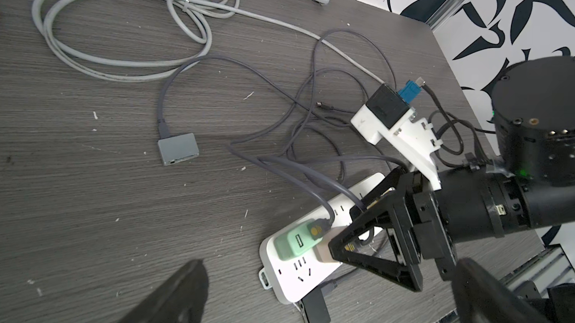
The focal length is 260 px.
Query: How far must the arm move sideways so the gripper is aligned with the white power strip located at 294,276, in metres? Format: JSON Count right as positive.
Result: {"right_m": -0.036}
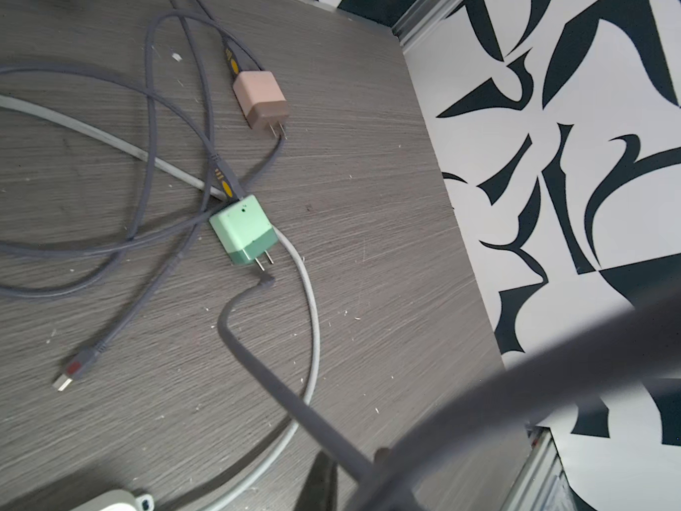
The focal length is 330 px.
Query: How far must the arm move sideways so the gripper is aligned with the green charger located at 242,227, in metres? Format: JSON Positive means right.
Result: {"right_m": -0.090}
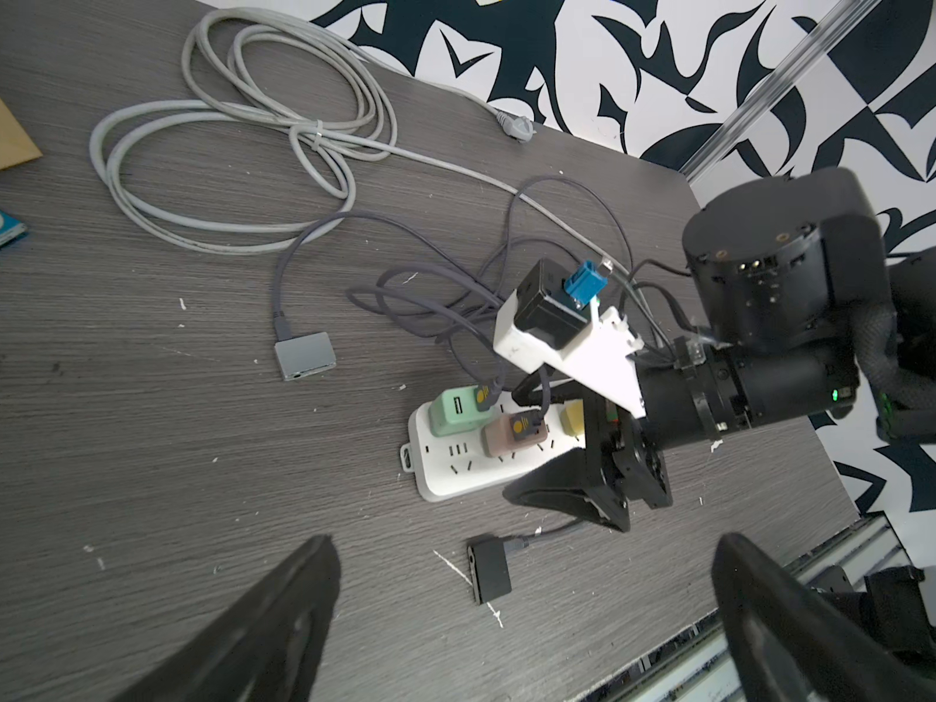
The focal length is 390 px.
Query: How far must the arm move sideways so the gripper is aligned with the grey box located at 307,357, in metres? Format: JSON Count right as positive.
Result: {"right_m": -0.172}
